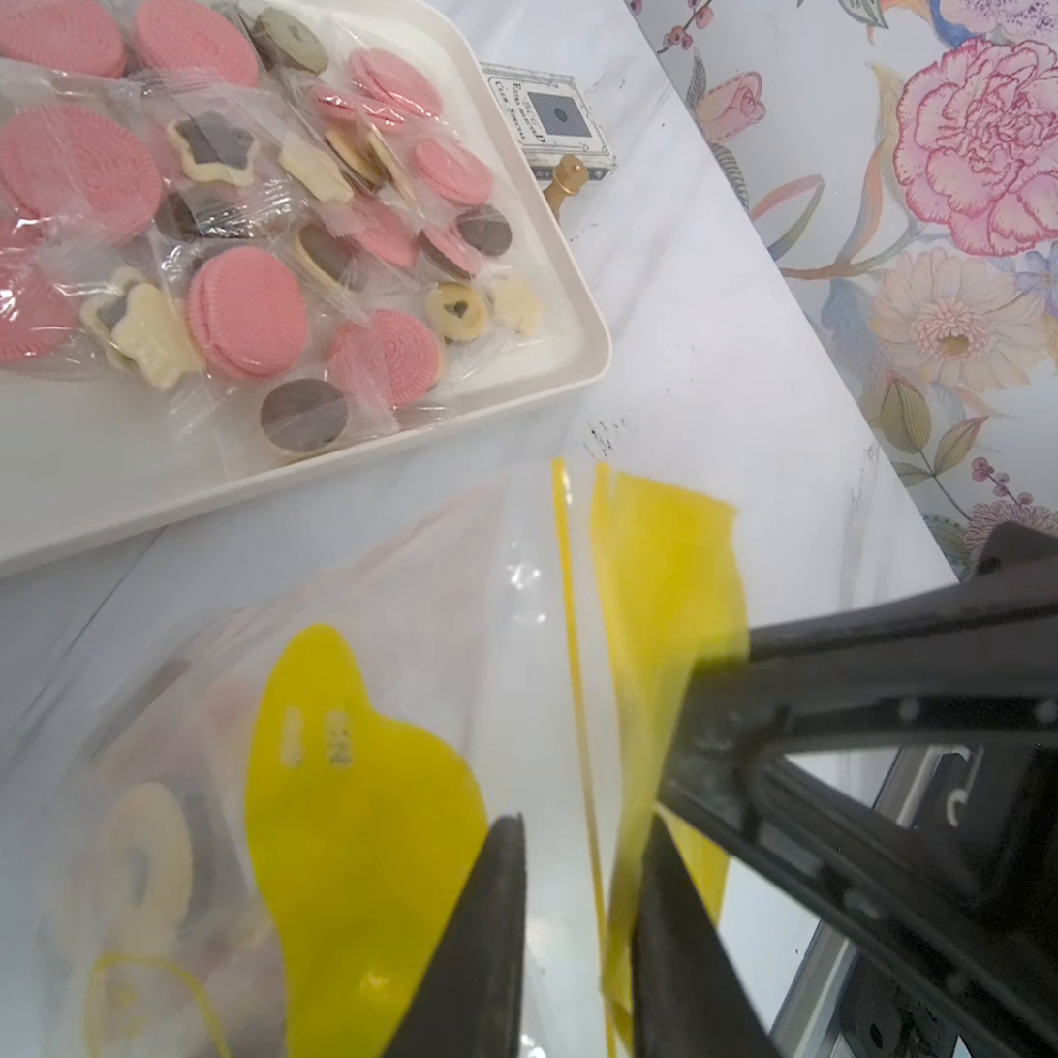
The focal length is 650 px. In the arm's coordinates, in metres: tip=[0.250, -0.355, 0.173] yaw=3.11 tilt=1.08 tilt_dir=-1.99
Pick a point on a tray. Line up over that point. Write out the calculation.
Tray: pixel (596, 359)
Going straight down, the gripper lands at: (297, 851)
Gap right in the image ≈ 0.109 m
Gap up in the image ≈ 0.223 m
Image right, in the arm's axes = (cos(yaw), sin(yaw)) = (cos(3.11), sin(3.11)) = (-1.000, 0.032)
Image up, in the arm's axes = (-sin(yaw), cos(yaw)) = (-0.032, -1.000)
Move = gap right · image right + gap up · image up = 0.109 · (-1.000, 0.032) + 0.223 · (-0.032, -1.000) = (-0.116, -0.220) m
Target = tip + move = (0.250, -0.355) + (-0.116, -0.220) = (0.134, -0.575) m
Distance to move = √((-0.116)² + (-0.220)²) = 0.249 m
Lined up already (within 0.02 m)? 0.249 ≥ 0.02, so no
